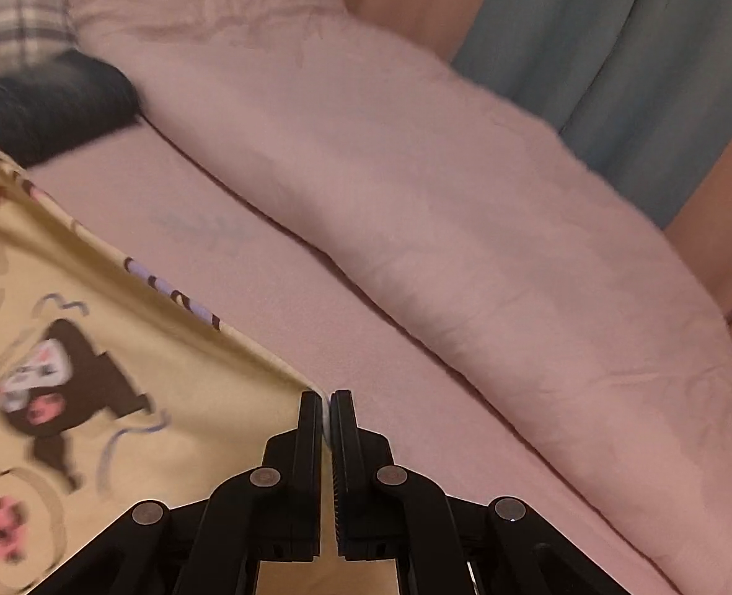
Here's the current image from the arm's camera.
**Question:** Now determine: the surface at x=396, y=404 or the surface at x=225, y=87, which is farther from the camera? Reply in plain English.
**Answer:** The surface at x=225, y=87 lies farther out.

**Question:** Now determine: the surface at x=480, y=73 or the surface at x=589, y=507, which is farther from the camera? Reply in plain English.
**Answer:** The surface at x=480, y=73 lies farther out.

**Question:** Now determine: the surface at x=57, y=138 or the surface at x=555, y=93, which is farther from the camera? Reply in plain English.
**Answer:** The surface at x=555, y=93 lies farther out.

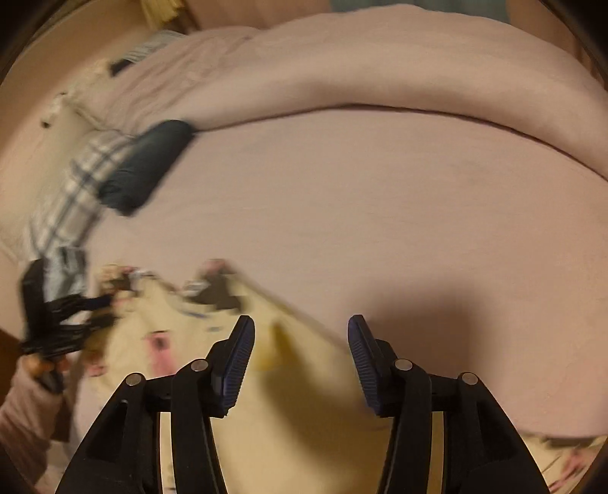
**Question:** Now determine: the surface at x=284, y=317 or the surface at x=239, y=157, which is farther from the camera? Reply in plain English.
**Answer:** The surface at x=239, y=157 lies farther out.

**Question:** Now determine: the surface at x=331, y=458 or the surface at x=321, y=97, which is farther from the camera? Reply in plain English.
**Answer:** The surface at x=321, y=97 lies farther out.

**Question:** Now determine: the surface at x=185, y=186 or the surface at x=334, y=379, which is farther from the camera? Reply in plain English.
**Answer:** The surface at x=185, y=186 lies farther out.

